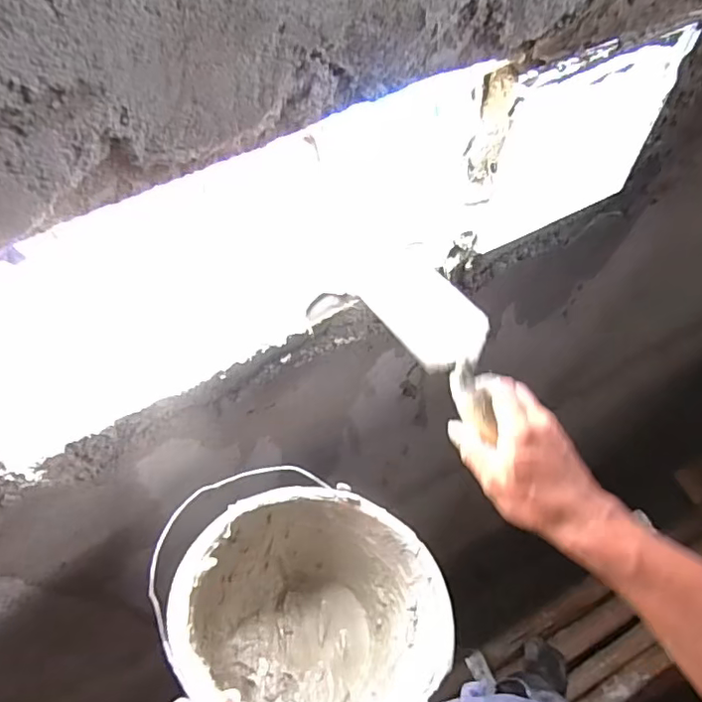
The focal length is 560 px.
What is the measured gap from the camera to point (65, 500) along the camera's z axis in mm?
538

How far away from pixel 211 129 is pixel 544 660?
1225 millimetres

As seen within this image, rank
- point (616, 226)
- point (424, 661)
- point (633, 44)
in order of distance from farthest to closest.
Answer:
point (616, 226) → point (424, 661) → point (633, 44)

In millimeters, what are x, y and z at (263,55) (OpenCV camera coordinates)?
(-44, -151, 301)

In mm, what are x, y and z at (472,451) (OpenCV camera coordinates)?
(103, 85, 462)

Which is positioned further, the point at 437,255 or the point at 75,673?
the point at 75,673

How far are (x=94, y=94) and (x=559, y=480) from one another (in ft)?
1.236

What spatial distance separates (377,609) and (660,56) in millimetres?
643

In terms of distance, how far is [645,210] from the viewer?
0.652 meters

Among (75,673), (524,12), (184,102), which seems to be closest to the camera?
(184,102)

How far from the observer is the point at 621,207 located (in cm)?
62.4

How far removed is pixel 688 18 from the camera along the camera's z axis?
0.438m

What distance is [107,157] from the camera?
0.312 meters

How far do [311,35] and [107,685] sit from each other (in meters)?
1.320

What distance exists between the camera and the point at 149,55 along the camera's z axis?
0.276m

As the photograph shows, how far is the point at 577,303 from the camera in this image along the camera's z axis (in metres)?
0.781

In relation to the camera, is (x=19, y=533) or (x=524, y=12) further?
(x=19, y=533)

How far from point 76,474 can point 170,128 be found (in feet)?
1.140

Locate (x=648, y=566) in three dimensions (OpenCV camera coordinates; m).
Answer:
(0.208, 0.151, 0.371)

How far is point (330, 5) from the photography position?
0.297 meters

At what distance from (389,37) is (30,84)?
18.5 centimetres

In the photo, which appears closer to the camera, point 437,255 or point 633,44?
point 633,44

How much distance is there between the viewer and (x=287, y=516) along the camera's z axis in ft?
2.154
